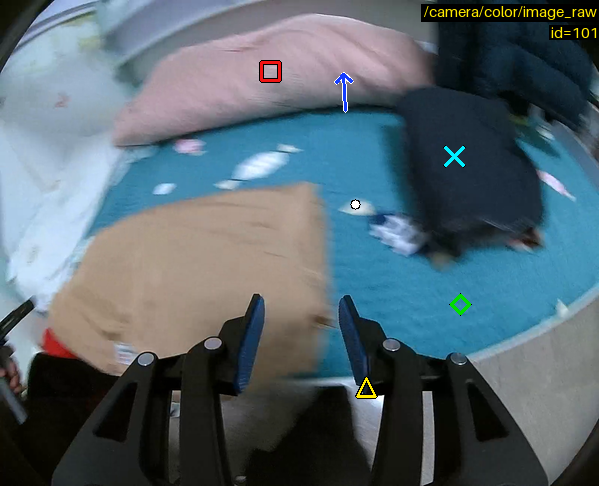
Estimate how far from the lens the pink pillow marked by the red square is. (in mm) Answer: about 425 millimeters
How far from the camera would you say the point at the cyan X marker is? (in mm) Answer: about 258 millimeters
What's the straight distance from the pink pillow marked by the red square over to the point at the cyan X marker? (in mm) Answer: about 433 millimeters
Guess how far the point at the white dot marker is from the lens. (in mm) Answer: about 354 millimeters
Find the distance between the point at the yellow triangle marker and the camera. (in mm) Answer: about 62 millimeters
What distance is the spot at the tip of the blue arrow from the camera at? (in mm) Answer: about 405 millimeters
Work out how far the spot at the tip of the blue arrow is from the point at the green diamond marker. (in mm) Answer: about 497 millimeters
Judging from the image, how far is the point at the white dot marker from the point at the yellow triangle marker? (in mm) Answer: about 317 millimeters
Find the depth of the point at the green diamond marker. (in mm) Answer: about 238 millimeters
